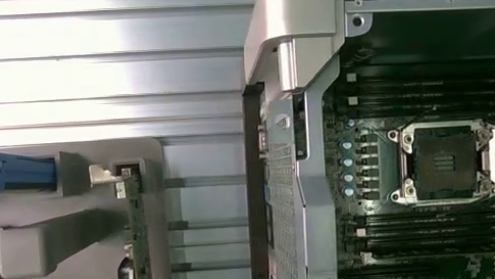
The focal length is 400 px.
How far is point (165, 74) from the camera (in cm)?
37.2
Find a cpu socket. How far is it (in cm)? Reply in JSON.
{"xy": [448, 157], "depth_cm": 36.3}
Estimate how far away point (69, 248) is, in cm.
28.2
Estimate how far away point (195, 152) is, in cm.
37.6
